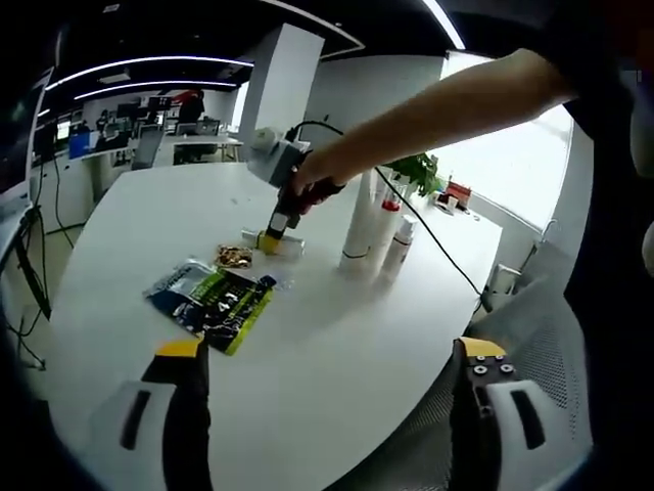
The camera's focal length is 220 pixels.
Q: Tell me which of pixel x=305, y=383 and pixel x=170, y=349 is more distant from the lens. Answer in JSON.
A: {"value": "pixel x=305, y=383"}
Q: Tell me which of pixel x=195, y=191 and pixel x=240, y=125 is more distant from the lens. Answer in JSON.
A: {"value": "pixel x=240, y=125"}
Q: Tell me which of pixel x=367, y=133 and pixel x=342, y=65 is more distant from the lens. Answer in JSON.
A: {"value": "pixel x=342, y=65"}
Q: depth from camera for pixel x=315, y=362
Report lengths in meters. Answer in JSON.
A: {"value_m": 0.214}
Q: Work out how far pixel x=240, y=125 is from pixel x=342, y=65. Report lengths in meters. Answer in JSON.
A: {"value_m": 2.032}
